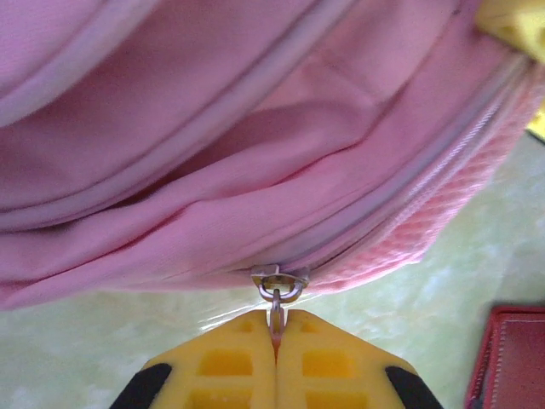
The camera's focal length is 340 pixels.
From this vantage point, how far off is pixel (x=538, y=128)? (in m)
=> ~0.126 m
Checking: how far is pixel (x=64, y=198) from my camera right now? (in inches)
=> ~4.3 in
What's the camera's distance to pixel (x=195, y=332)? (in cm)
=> ~15.8 cm
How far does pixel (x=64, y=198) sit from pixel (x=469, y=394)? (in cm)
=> ~23.4 cm
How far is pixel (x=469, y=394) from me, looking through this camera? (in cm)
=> ~19.6 cm
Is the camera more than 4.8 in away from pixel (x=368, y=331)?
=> yes
